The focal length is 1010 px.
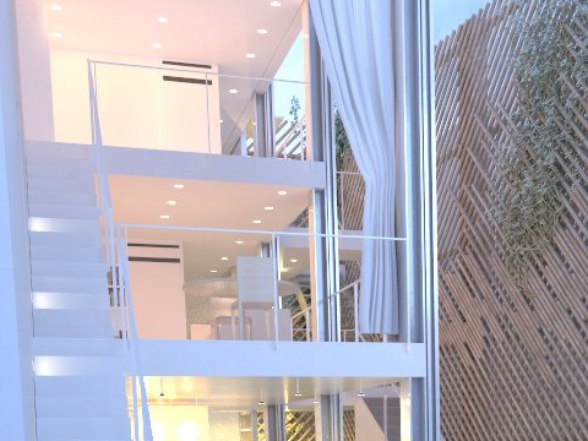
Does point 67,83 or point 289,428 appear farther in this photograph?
point 289,428

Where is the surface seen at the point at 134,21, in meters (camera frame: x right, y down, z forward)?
(-1.03, -1.22, 7.77)

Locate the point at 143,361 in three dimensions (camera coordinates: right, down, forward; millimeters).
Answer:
(-686, 629, 4741)

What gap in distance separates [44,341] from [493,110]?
448 centimetres

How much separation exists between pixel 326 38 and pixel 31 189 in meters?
2.00

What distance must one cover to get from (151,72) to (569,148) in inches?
124

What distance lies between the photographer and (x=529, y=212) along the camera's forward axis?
7345 mm

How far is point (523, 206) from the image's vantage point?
24.4ft

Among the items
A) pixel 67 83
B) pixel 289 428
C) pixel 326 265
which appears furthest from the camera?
pixel 289 428

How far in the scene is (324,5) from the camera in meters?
5.38

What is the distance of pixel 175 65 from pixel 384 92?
3.33 metres

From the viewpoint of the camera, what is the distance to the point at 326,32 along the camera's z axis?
5.37 m

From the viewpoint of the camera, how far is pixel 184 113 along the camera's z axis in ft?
27.4

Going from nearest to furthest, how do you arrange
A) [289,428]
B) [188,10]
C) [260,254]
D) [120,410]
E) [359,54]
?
1. [120,410]
2. [359,54]
3. [188,10]
4. [260,254]
5. [289,428]

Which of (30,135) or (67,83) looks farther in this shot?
(67,83)

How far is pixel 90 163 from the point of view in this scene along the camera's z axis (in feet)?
21.7

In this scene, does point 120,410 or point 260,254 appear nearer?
point 120,410

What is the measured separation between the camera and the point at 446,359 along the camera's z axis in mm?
8609

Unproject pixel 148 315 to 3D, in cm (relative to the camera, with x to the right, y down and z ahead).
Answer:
(-118, 77, 861)

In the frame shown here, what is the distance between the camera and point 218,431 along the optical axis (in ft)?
33.9

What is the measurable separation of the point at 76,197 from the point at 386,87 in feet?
6.36

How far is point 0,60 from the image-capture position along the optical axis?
3.13m

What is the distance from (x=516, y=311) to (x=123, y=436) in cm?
403
